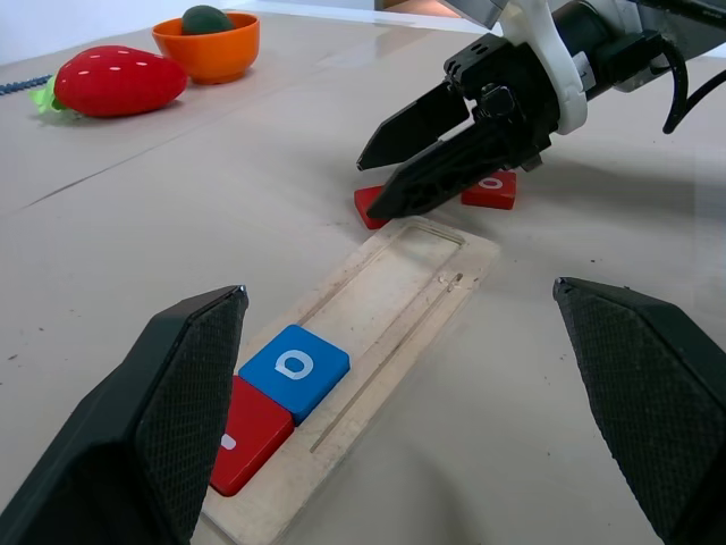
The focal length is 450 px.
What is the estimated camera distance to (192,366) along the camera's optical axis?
0.072 metres

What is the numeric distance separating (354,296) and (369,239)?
0.141ft

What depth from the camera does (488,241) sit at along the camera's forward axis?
227mm

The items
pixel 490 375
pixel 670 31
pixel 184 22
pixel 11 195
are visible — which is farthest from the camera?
pixel 184 22

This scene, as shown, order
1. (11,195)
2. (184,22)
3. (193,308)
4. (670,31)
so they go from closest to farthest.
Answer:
(193,308) < (670,31) < (11,195) < (184,22)

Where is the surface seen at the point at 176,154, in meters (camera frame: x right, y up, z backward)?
(-0.137, 0.085, -0.322)

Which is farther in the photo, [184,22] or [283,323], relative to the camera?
[184,22]

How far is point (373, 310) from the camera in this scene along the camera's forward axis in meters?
0.197

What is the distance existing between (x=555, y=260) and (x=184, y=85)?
34.1cm

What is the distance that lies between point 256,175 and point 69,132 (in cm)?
19.2

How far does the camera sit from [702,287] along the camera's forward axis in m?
0.200

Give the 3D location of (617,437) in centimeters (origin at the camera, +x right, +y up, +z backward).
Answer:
(4.6, -3.0, -7.9)

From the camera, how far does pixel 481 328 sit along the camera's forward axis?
0.613 ft

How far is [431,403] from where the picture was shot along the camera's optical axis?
6.31 inches

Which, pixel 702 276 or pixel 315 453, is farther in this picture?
pixel 702 276

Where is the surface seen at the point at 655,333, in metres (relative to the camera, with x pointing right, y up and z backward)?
(0.046, -0.010, -0.070)

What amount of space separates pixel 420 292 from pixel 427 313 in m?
0.015

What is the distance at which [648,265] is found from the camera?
21.3cm

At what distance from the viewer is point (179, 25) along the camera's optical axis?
437 mm

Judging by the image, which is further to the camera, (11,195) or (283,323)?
(11,195)

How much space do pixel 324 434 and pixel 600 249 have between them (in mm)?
165

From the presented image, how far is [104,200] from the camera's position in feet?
0.903

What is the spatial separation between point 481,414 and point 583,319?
77mm
